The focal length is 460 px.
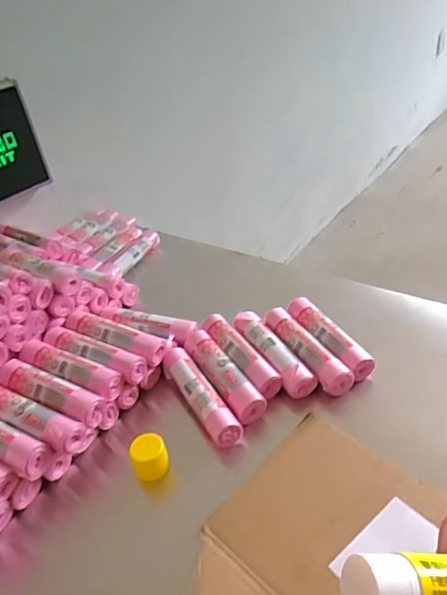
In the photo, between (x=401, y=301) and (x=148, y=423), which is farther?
(x=401, y=301)

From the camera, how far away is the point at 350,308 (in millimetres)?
553

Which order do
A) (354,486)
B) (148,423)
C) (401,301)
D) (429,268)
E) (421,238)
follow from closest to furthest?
(354,486) → (148,423) → (401,301) → (429,268) → (421,238)

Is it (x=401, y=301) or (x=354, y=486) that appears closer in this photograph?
(x=354, y=486)

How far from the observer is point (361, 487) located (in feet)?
1.209

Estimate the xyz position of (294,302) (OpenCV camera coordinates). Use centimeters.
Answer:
(8.4, 0.6, 53.9)

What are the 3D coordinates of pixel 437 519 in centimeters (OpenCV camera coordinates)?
(16.0, 16.6, 34.3)

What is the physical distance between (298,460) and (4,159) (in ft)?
1.849

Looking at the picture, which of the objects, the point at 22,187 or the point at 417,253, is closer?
the point at 22,187

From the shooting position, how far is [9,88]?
0.625 meters

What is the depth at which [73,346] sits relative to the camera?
478 millimetres

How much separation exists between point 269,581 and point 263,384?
168 millimetres

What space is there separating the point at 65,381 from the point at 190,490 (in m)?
0.169

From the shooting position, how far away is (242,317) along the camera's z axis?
1.716 feet

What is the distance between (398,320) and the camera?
0.534 metres

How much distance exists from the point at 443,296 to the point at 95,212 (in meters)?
1.089

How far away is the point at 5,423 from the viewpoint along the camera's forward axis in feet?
1.345

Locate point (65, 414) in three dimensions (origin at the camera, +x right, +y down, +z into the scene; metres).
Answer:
(-0.142, 0.105, 0.412)

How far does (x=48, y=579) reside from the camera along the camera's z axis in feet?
1.316

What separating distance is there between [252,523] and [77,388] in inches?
7.74

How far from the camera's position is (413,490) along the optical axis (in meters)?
0.362

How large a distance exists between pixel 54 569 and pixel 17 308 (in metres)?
0.249

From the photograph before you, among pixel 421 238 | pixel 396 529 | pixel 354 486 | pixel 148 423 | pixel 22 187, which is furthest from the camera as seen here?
pixel 421 238
